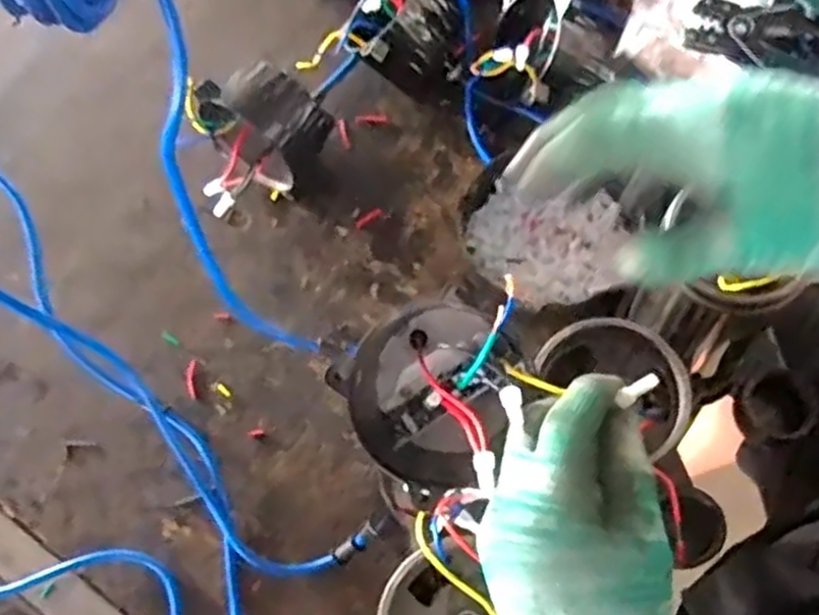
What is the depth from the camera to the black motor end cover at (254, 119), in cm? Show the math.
Opposite edges: (193, 123), (335, 123)
True span across the line of sight ≈ 12.0 cm
Span in pixels = 335 - 193 = 142 px
Focal length ≈ 760 px
Distance from the camera = focal length * true span / span in pixels = 760 * 12.0 / 142 = 64.2 cm
